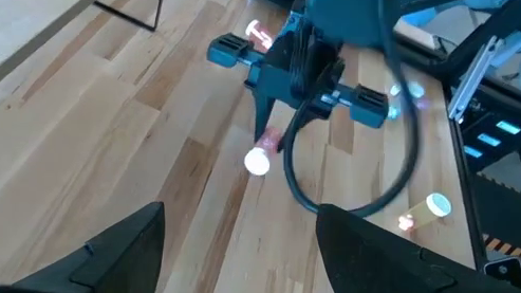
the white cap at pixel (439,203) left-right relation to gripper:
right
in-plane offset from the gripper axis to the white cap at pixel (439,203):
right by 0.242 m, down by 0.122 m
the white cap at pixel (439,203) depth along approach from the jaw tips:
0.251 m
